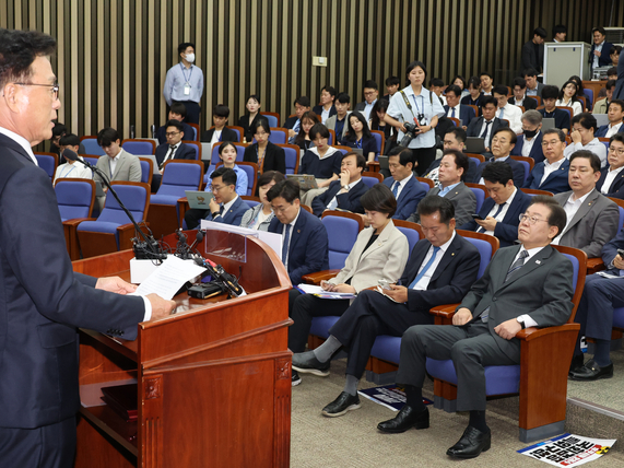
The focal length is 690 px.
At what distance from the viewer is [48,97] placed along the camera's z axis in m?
1.50

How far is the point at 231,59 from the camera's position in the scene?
9.64 metres

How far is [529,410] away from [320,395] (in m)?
1.05

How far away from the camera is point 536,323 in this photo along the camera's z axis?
9.24ft

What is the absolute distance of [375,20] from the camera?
1095cm

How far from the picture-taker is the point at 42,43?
1480 mm

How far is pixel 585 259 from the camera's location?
300 centimetres

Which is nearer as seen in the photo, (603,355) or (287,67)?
(603,355)

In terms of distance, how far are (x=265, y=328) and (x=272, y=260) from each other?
251 mm

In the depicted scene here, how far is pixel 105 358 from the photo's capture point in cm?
219

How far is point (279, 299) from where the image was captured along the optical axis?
74.1 inches

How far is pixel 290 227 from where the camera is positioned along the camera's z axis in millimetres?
4014

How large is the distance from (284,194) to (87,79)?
222 inches

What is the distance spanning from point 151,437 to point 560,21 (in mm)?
13063

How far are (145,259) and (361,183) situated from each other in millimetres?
3448

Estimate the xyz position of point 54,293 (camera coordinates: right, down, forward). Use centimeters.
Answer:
(-52, 12, 139)

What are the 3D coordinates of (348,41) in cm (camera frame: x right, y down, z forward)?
(57, -303, 1077)

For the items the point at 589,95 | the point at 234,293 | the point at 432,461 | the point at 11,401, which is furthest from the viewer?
the point at 589,95

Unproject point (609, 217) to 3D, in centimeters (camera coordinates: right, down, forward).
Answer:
(164, -9, 376)

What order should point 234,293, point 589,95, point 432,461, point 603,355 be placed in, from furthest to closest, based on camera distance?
1. point 589,95
2. point 603,355
3. point 432,461
4. point 234,293

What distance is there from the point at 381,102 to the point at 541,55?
4.93 metres

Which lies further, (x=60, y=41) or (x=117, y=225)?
(x=60, y=41)

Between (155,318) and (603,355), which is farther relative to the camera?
(603,355)
